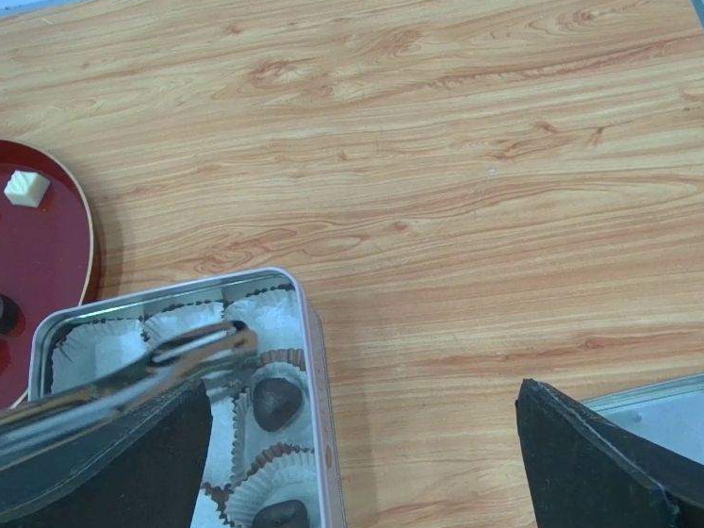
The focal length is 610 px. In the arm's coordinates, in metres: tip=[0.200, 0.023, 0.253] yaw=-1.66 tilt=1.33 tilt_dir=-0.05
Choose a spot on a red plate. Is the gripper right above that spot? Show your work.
Red plate: pixel (38, 257)
Where the gripper would land: (422, 525)
Offset right in the image ≈ -0.303 m
Offset up in the image ≈ 0.213 m
Image right, in the arm's axes = (cos(yaw), sin(yaw)) = (cos(-1.66), sin(-1.66)) = (-0.089, -0.996)
Image up, in the arm's axes = (-sin(yaw), cos(yaw)) = (0.996, -0.089)
Move = offset right · image right + offset up · image up = -0.303 · (-0.089, -0.996) + 0.213 · (0.996, -0.089) = (0.239, 0.283) m
Goal = tip + move = (0.200, 0.023) + (0.239, 0.283) = (0.439, 0.306) m
Distance to move = √(0.239² + 0.283²) = 0.370 m
Lined up (within 0.02 m)? 0.370 ≥ 0.02, so no
